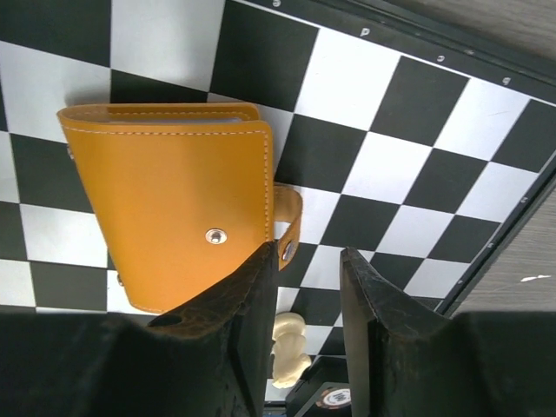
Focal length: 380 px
- viewer distance to pixel [242, 223] (centimeters): 16
- estimated depth of pixel [426, 173] (centimeters): 18
- pixel [407, 266] depth (from camera) (centimeters): 23
- distance between pixel [407, 266] and pixel [419, 319] (centimeters): 16
- dist pixel [487, 233] to pixel [426, 173] (centimeters): 7
- closer one (pixel [487, 233], pixel [379, 180]): pixel [379, 180]
- sensor-to-pixel [321, 162] distance (centimeters): 18
- pixel [419, 319] depth (centimeters): 7
